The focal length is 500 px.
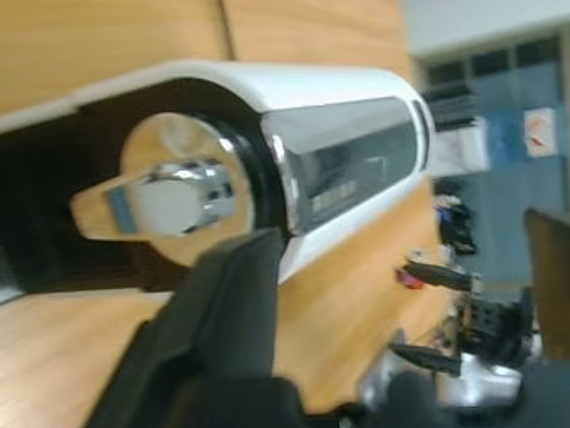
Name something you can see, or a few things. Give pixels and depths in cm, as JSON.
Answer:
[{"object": "chrome spout", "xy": [169, 196], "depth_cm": 19.9}]

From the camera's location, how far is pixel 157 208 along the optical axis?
7.92 inches

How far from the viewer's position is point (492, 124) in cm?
243.3

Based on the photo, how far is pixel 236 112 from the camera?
20.9 centimetres

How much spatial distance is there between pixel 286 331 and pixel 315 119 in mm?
366

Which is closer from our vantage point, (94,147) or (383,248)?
(94,147)

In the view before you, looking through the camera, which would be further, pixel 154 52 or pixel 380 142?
pixel 154 52

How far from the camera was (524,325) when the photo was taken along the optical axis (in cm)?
43.4

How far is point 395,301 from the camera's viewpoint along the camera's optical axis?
2.721 feet

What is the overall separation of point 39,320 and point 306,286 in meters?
0.312

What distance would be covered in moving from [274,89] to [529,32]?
7.988ft

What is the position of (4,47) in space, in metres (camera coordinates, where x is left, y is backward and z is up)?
(0.162, -0.344, 0.096)

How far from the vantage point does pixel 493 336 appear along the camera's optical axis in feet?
1.450

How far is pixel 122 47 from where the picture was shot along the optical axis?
0.417 m

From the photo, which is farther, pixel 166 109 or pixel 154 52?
pixel 154 52

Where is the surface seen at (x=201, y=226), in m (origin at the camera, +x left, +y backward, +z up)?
(0.032, -0.207, -0.005)

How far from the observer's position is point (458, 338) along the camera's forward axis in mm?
464

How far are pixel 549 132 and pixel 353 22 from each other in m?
1.926
